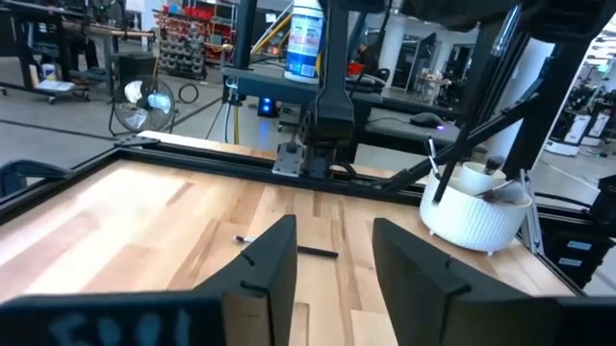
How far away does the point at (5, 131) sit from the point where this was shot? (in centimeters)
Around 247.6 centimeters.

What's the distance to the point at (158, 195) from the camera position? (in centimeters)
Maybe 46.9 centimeters.

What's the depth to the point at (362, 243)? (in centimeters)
44.3 centimeters.

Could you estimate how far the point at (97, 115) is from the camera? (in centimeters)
Around 316.0 centimeters.

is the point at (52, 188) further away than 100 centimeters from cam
no

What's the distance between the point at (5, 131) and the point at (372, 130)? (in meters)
Estimated: 3.087 meters.

